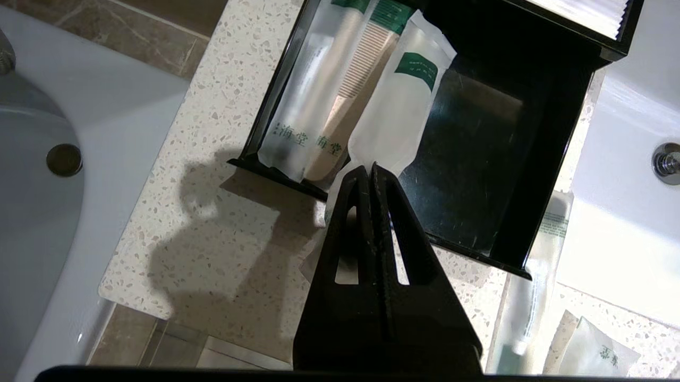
For this image, determine the depth of point 679,303. I need it in inches.
Answer:
I'd say 17.1 inches.
How far does the green label located at 416,69 lie from the point of view of this shot in inches?
Answer:
Close to 7.3 inches.
Depth estimate for point 609,310, please. I need it in inches.
Answer:
Roughly 11.0 inches from the viewpoint.
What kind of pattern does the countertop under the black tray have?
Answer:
Small speckles
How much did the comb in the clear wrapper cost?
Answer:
Can't tell from the photo
Please determine how far apart point 539,281 and the green label located at 416,69 are. I need it in inches.
Answer:
Straight line: 7.9 inches.
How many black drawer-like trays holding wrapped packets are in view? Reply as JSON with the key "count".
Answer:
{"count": 1}
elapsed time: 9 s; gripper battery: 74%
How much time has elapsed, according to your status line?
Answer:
The elapsed time is 9 s.
